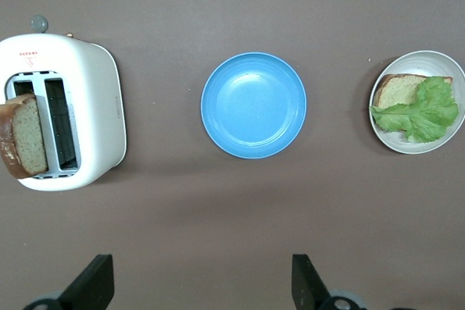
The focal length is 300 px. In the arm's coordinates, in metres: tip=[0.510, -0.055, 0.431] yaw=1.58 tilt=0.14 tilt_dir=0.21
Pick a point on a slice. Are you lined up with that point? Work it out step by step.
Slice: at (18, 127)
Where the gripper would land: (211, 130)
Error right in the picture: about -0.237 m
Error up in the picture: about 0.043 m
Picture right, in the arm's axes = (cos(yaw), sin(yaw)) = (cos(1.58), sin(1.58)) = (-0.009, 1.000)
Picture up, in the arm's axes = (-sin(yaw), cos(yaw)) = (-1.000, -0.009)
Move = error right * picture right + error up * picture up = -0.237 * (-0.009, 1.000) + 0.043 * (-1.000, -0.009) = (-0.041, -0.237) m
New position = tip + move = (0.510, -0.055) + (-0.041, -0.237) = (0.469, -0.292) m
Length of the move = sqrt((-0.041)^2 + (-0.237)^2) = 0.241 m
Lined up (within 0.02 m)? 0.241 >= 0.02, so no
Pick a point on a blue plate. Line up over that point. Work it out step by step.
Blue plate: at (254, 101)
Where the gripper would land: (211, 130)
Error right in the picture: about 0.083 m
Error up in the picture: about 0.050 m
Picture right, in the arm's axes = (cos(yaw), sin(yaw)) = (cos(1.58), sin(1.58)) = (-0.009, 1.000)
Picture up, in the arm's axes = (-sin(yaw), cos(yaw)) = (-1.000, -0.009)
Move = error right * picture right + error up * picture up = 0.083 * (-0.009, 1.000) + 0.050 * (-1.000, -0.009) = (-0.051, 0.083) m
New position = tip + move = (0.510, -0.055) + (-0.051, 0.083) = (0.459, 0.028) m
Length of the move = sqrt((-0.051)^2 + 0.083^2) = 0.097 m
Already lined up (within 0.02 m)? 0.097 >= 0.02, so no
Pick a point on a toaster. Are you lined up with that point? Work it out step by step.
Toaster: at (69, 73)
Where the gripper would land: (211, 130)
Error right in the picture: about -0.188 m
Error up in the picture: about 0.109 m
Picture right, in the arm's axes = (cos(yaw), sin(yaw)) = (cos(1.58), sin(1.58)) = (-0.009, 1.000)
Picture up, in the arm's axes = (-sin(yaw), cos(yaw)) = (-1.000, -0.009)
Move = error right * picture right + error up * picture up = -0.188 * (-0.009, 1.000) + 0.109 * (-1.000, -0.009) = (-0.107, -0.189) m
New position = tip + move = (0.510, -0.055) + (-0.107, -0.189) = (0.403, -0.244) m
Length of the move = sqrt((-0.107)^2 + (-0.189)^2) = 0.217 m
Lined up (within 0.02 m)? 0.217 >= 0.02, so no
